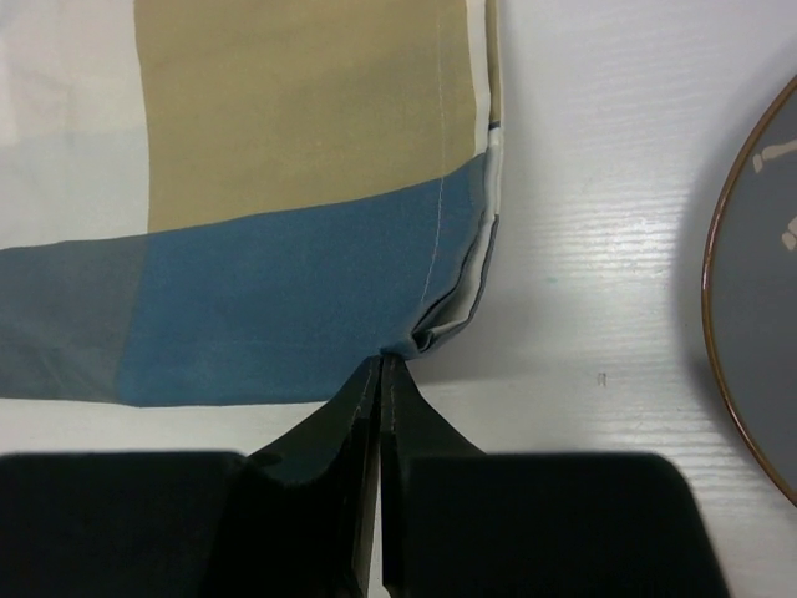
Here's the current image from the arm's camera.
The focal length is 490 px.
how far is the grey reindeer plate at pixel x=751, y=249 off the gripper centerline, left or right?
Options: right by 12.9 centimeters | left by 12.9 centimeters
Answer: right by 12.9 centimeters
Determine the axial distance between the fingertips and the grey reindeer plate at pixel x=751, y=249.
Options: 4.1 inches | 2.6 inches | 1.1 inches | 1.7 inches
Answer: 1.7 inches
